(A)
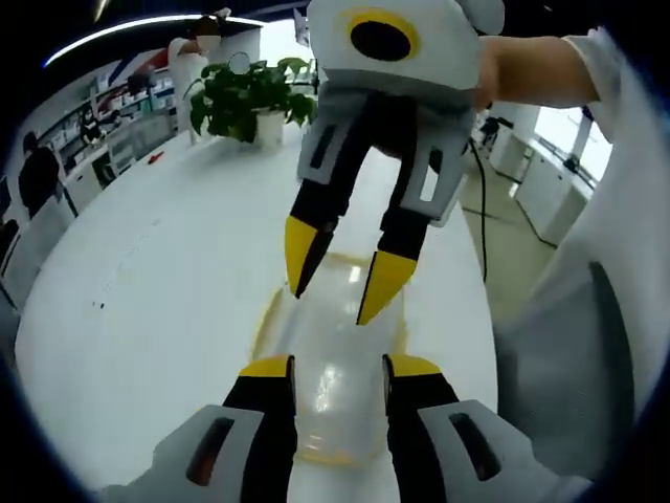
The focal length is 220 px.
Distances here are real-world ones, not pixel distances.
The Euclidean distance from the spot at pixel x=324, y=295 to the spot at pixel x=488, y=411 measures 231 millimetres.
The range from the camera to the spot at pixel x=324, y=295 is 267 millimetres.
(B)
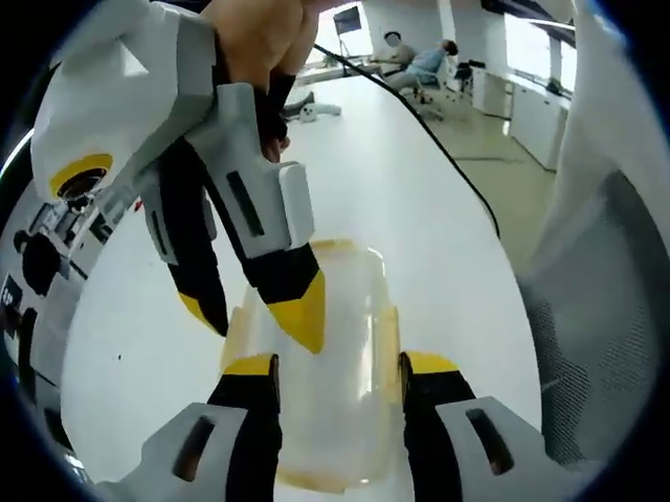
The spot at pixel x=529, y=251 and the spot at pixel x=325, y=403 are 1523 millimetres apart.
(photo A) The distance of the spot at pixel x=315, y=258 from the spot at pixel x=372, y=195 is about 324 millimetres.
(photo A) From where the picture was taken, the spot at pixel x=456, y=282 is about 293 millimetres away.
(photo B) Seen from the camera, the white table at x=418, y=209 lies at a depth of 286 millimetres.
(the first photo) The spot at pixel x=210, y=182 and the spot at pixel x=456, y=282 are 540 millimetres apart.
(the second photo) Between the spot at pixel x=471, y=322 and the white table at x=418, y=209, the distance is 165 millimetres.
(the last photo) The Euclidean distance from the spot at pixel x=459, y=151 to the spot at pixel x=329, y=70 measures 2434 millimetres.
